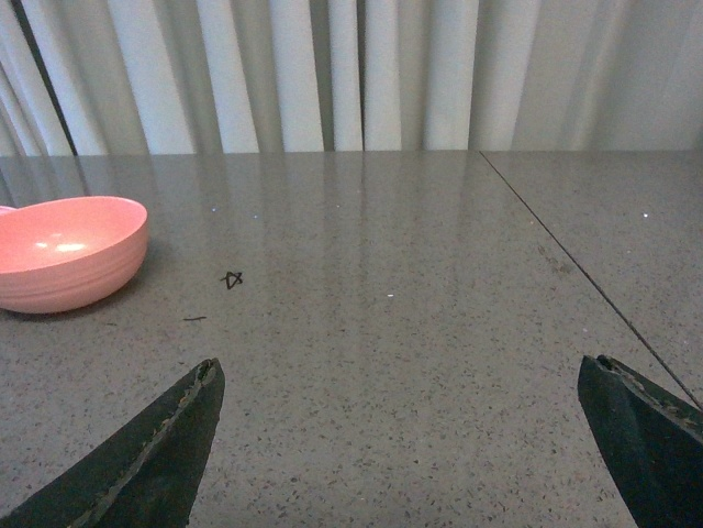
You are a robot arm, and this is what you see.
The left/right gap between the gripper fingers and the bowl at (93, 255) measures 187 mm left.
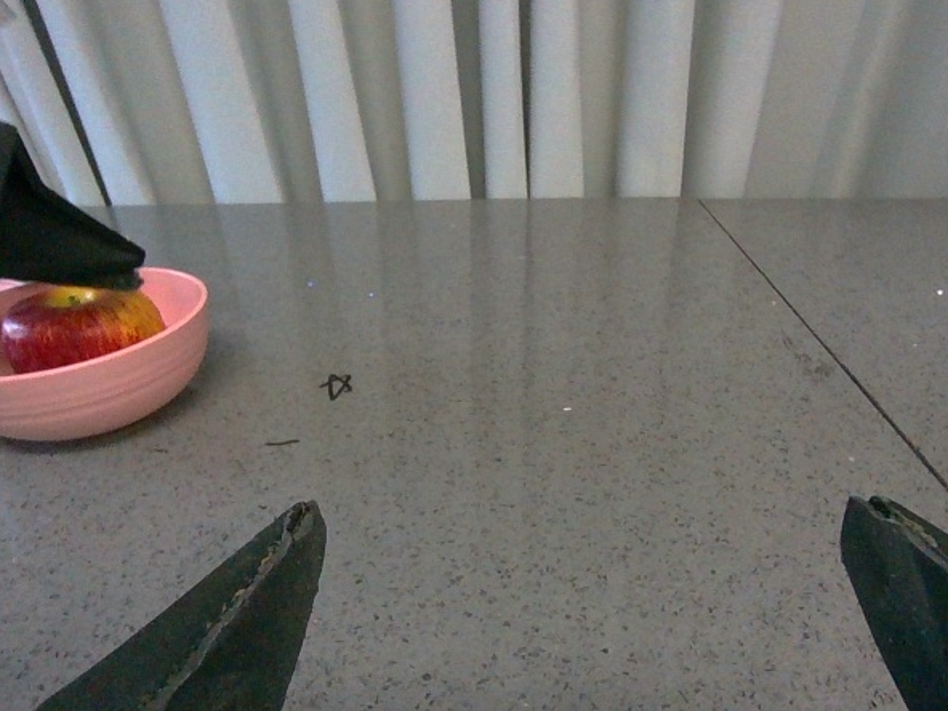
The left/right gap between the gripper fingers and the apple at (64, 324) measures 240 mm left.
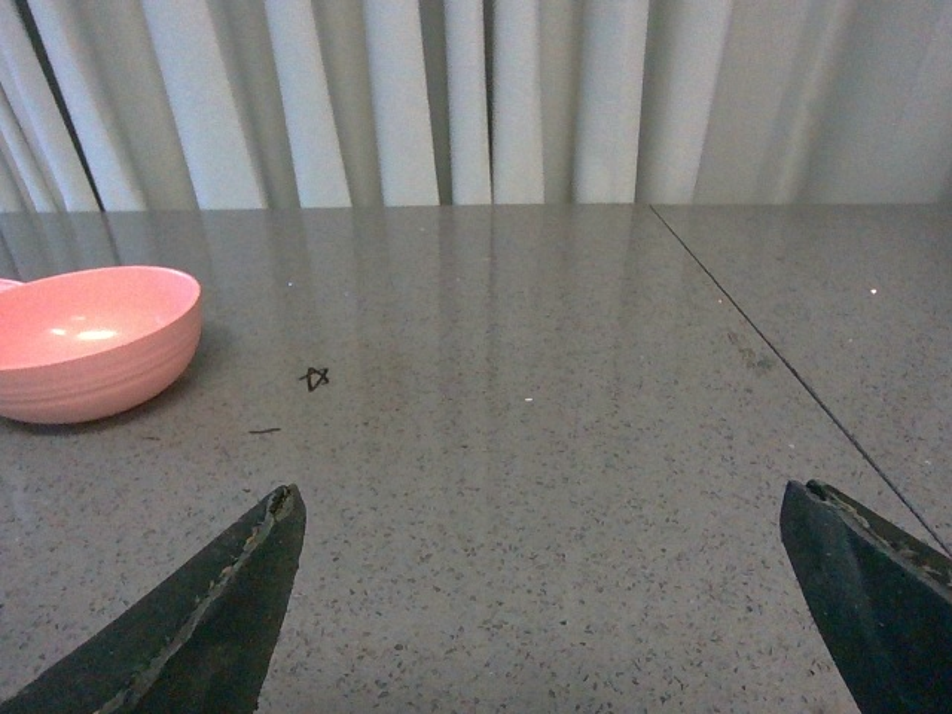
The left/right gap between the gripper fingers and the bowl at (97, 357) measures 197 mm left.
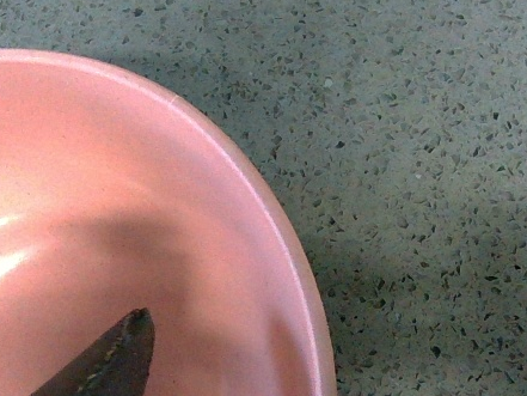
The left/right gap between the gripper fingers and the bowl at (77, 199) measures 66 mm left.
